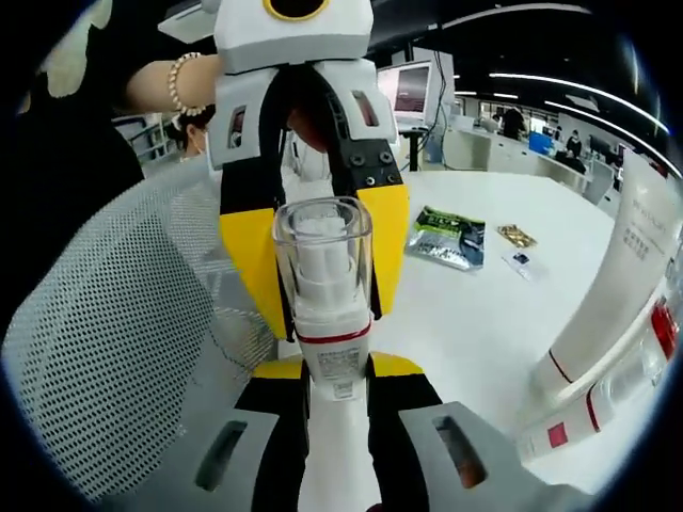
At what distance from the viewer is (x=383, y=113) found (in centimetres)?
8.6

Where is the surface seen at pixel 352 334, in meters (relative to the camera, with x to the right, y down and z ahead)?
(0.005, 0.027, 0.076)

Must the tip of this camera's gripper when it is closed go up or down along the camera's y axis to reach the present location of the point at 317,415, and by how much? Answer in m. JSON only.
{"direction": "down", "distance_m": 0.059}

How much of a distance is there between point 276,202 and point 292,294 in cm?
3.4

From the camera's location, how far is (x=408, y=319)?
200 mm

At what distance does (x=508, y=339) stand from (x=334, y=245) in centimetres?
20.5

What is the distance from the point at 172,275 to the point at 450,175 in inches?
26.84

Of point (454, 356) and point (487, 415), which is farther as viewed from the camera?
point (454, 356)

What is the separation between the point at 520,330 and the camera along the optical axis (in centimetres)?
16.3

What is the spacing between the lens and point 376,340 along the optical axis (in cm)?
18.5

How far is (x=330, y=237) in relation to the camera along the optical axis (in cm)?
6.5

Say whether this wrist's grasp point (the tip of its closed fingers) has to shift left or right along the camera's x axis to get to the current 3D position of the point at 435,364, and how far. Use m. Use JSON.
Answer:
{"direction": "right", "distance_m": 0.068}

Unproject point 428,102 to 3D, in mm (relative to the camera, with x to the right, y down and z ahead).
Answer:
(276, -473, 535)

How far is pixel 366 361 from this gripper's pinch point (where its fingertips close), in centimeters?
3.6

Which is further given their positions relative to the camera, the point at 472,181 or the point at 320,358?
the point at 472,181

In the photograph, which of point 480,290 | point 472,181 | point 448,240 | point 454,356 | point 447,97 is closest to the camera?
point 454,356

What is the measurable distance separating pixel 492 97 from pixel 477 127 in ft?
5.13

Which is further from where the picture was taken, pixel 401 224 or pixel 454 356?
pixel 454 356

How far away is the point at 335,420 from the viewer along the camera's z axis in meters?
0.13

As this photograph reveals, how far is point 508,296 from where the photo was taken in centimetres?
20.1

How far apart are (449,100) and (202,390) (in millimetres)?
4841

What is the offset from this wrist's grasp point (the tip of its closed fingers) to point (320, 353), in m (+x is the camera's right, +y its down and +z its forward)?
(-0.018, -0.019, -0.048)

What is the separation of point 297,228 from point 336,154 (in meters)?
0.04

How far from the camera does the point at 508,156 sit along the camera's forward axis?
1.90 meters

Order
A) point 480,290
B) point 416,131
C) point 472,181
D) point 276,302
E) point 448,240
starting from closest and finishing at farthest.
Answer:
point 276,302
point 480,290
point 448,240
point 472,181
point 416,131

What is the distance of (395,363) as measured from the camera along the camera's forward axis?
0.09 metres

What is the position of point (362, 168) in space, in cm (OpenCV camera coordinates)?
(0.9, -3.3, 8.0)
